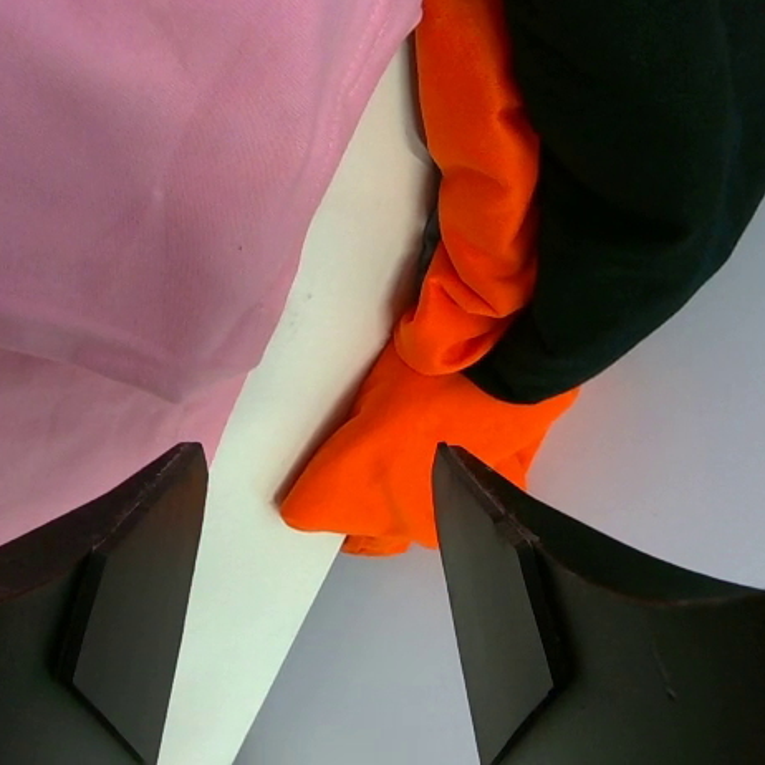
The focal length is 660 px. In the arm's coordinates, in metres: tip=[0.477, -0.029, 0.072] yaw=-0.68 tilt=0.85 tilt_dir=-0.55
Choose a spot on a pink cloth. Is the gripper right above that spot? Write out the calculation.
Pink cloth: pixel (62, 173)
Where the gripper would land: (215, 385)
Error right in the image ≈ -0.016 m
Error up in the image ≈ 0.060 m
Image right, in the arm's axes = (cos(yaw), sin(yaw)) = (cos(-0.68), sin(-0.68)) = (0.778, -0.629)
Image up, in the arm's axes = (-sin(yaw), cos(yaw)) = (0.629, 0.778)
Move = error right * image right + error up * image up = -0.016 * (0.778, -0.629) + 0.060 * (0.629, 0.778) = (0.025, 0.057) m
Target = tip + move = (0.477, -0.029) + (0.025, 0.057) = (0.502, 0.028) m
Length of the move = sqrt(0.025^2 + 0.057^2) = 0.062 m
Lined up (within 0.02 m)? 0.062 >= 0.02, so no
